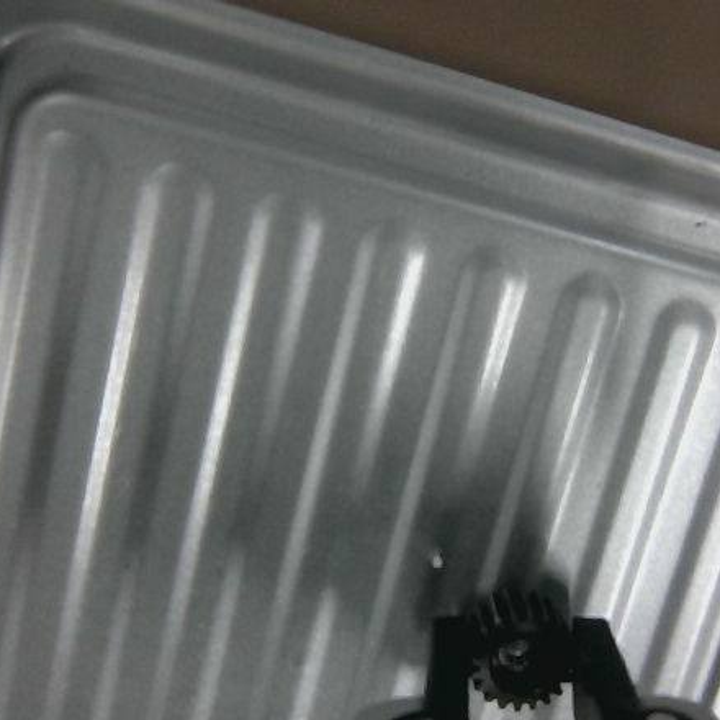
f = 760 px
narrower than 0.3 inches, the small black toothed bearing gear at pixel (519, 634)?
No
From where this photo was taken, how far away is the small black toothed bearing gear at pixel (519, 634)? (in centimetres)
14.7 centimetres
